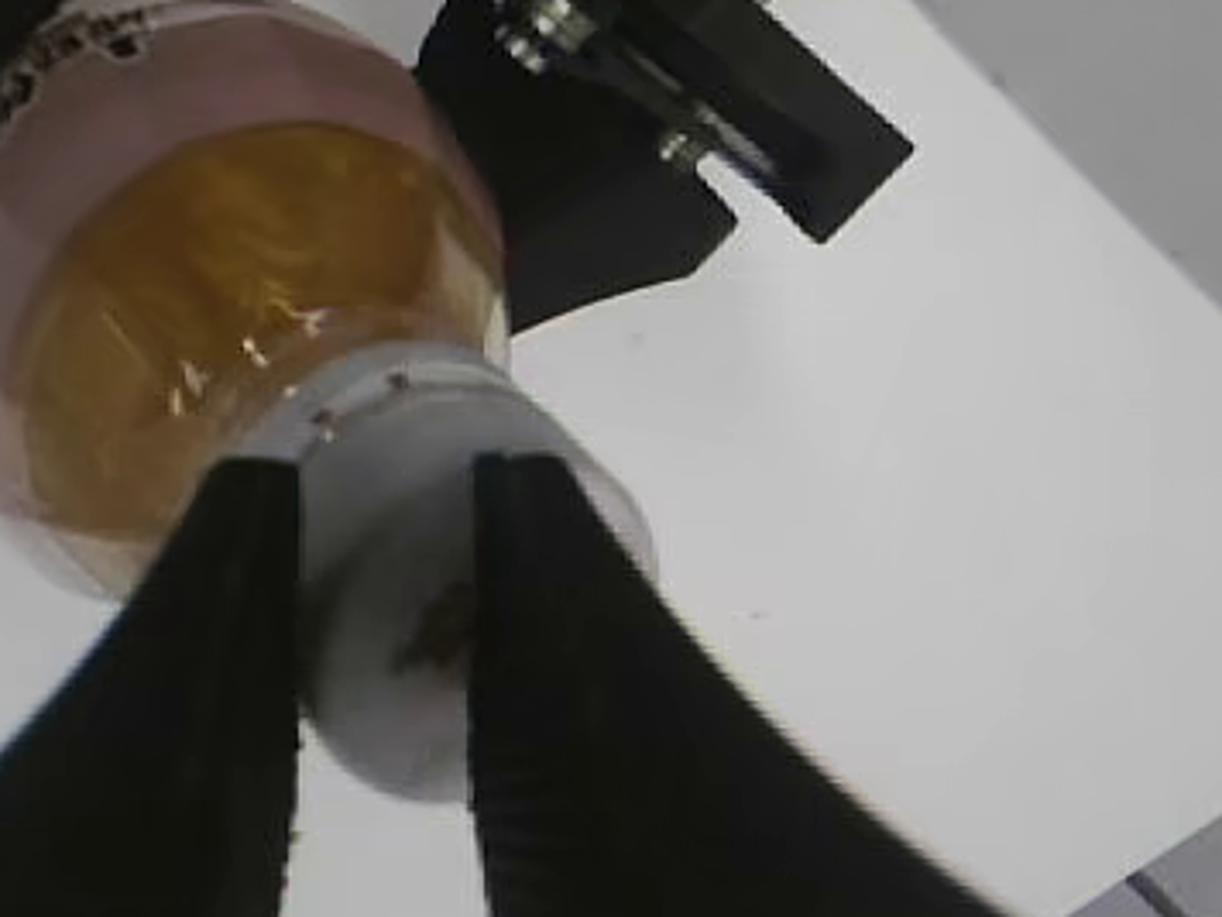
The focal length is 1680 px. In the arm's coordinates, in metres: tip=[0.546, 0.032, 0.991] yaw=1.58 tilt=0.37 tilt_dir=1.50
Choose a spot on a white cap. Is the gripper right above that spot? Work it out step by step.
White cap: at (406, 619)
Spot straight below the gripper: (392, 597)
Gap right in the image ≈ -0.002 m
Gap up in the image ≈ 0.005 m
Image right, in the arm's axes = (cos(yaw), sin(yaw)) = (cos(1.58), sin(1.58)) = (-0.009, 1.000)
Image up, in the arm's axes = (-sin(yaw), cos(yaw)) = (-1.000, -0.009)
Move = gap right × image right + gap up × image up = -0.002 × (-0.009, 1.000) + 0.005 × (-1.000, -0.009) = (-0.005, -0.002) m
Goal = tip + move = (0.546, 0.032) + (-0.005, -0.002) = (0.541, 0.030) m
Distance to move = √((-0.005)² + (-0.002)²) = 0.005 m
Lined up (within 0.02 m)? 0.005 < 0.02, so yes
